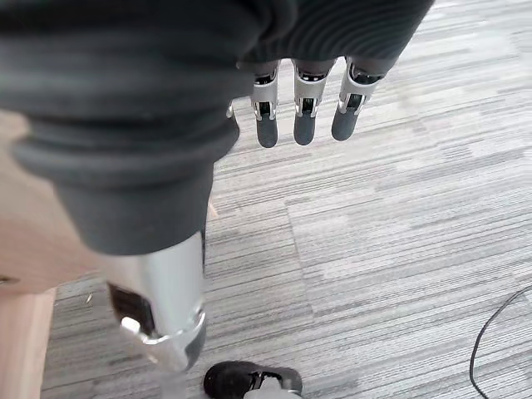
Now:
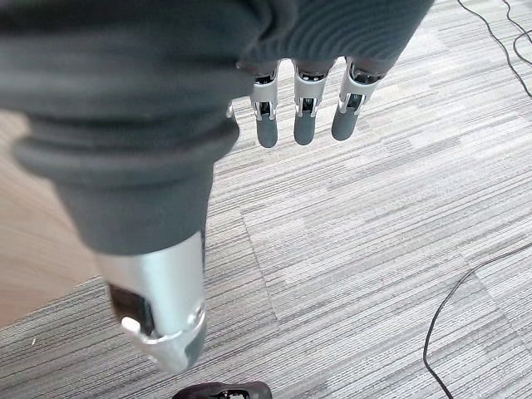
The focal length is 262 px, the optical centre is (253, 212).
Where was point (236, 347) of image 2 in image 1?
[271, 332]
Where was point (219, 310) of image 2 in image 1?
[257, 294]
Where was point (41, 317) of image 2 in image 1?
[97, 277]
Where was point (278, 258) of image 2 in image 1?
[319, 252]
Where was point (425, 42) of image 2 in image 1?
[495, 46]
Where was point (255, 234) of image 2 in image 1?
[298, 226]
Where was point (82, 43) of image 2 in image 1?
on the gripper
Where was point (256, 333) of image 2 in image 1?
[291, 322]
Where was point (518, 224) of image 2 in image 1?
out of view
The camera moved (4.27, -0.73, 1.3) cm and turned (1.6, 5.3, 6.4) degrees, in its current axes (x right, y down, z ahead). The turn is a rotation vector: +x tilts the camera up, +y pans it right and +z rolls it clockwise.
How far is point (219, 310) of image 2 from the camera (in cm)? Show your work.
Same point in image 1: (257, 294)
Lens distortion: small
Without the rotation = (257, 294) rotated by (-1.6, -5.3, -6.4) degrees = (242, 303)
Shift in x = 242 - 219 = 23 px
Pixels from centre = 242 - 253 = -11 px
Depth = (focal length * move right - pixels from centre * move ahead) / shift = (262 * 4.27 - (-11) * 1.3) / 23 = (1118.74 - (-14.3)) / 23 = 1133.04 / 23 = 49.3 cm
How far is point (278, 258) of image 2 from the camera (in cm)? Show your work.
Same point in image 1: (319, 252)
Lens distortion: small
Without the rotation = (319, 252) rotated by (-1.6, -5.3, -6.4) degrees = (298, 252)
Shift in x = 298 - 278 = 20 px
Pixels from centre = 298 - 253 = 45 px
Depth = (focal length * move right - pixels from centre * move ahead) / shift = (262 * 4.27 - 45 * 1.3) / 20 = (1118.74 - 58.5) / 20 = 1060.24 / 20 = 53.0 cm
